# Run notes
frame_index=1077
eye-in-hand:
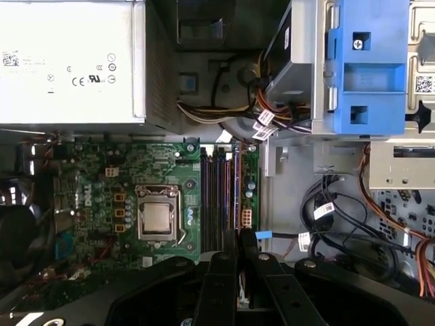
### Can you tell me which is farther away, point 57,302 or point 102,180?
I'd go with point 102,180.

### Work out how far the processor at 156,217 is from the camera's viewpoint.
I'd estimate 315 millimeters.

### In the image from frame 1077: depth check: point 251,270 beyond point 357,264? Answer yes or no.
no

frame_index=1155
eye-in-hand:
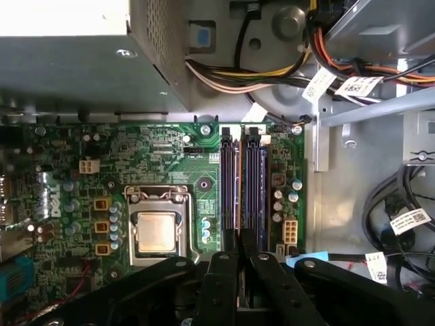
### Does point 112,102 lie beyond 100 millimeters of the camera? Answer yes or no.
yes

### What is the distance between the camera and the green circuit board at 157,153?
Depth: 214 millimeters.

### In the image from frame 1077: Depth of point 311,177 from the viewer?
Approximately 333 millimeters.

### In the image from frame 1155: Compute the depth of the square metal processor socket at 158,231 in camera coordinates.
Roughly 214 millimeters.

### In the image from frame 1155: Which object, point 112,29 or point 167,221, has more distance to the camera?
Point 167,221, it's more distant.

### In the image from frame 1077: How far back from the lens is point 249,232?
Close to 155 millimeters.

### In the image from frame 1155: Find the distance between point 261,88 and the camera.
Maybe 220 millimeters.

